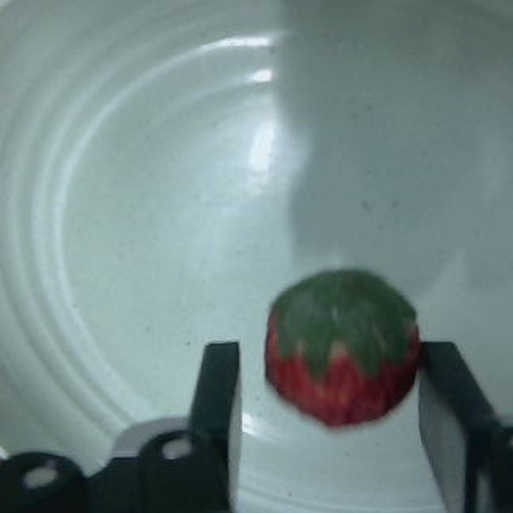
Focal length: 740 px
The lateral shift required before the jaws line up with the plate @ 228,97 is 2.2 centimeters left.
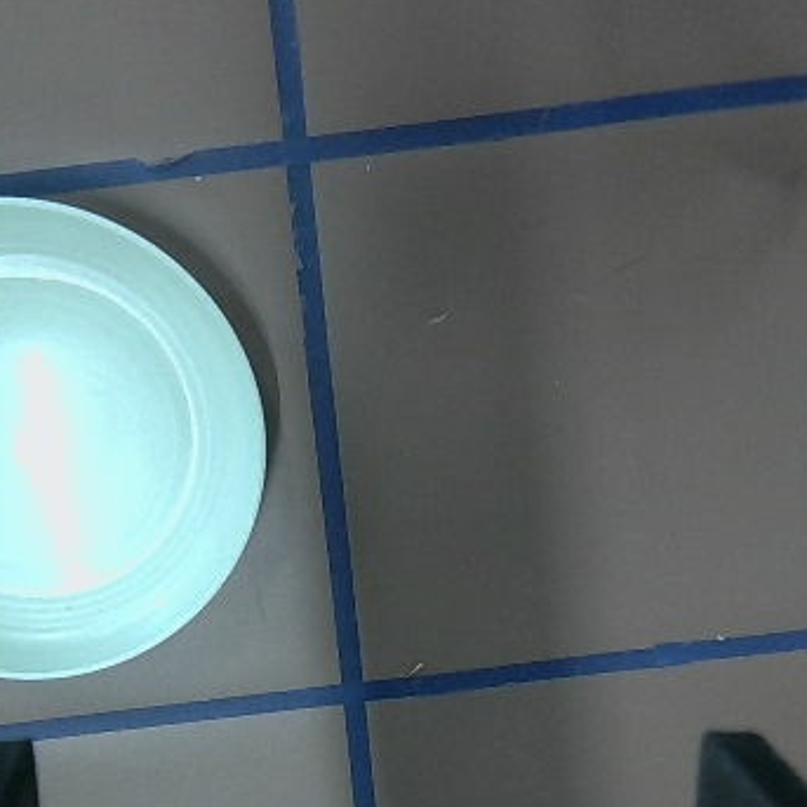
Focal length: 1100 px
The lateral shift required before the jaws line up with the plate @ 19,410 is 12.9 centimeters left.
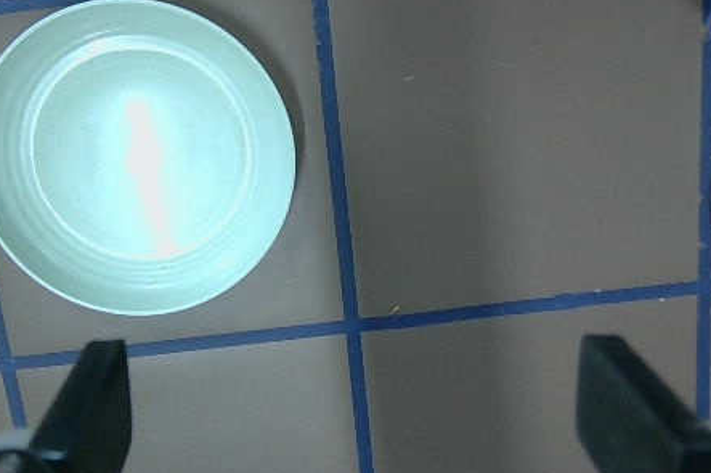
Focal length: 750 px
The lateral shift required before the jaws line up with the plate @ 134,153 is 12.2 centimeters left.
